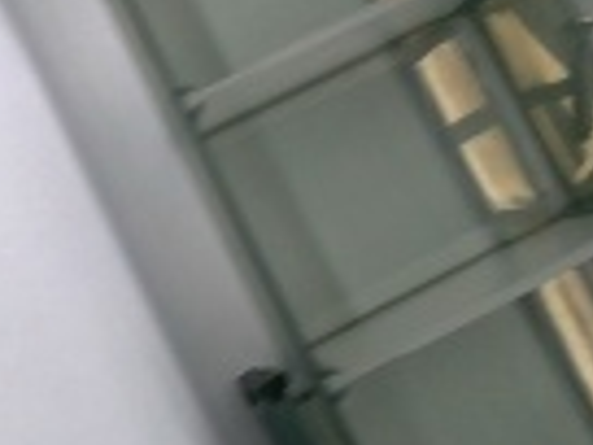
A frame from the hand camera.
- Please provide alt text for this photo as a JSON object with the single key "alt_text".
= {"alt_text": "A blurry, tilted view of a grey frame with crossbars dividing grey-green panels, with cream-coloured patches at the right."}
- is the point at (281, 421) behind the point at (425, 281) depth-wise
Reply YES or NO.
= NO
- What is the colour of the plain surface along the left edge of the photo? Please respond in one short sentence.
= The plain surface is a pale, slightly lilac white.
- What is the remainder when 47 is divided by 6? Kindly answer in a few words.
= The remainder is five.
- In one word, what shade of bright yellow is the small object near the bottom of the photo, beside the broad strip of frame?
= Black
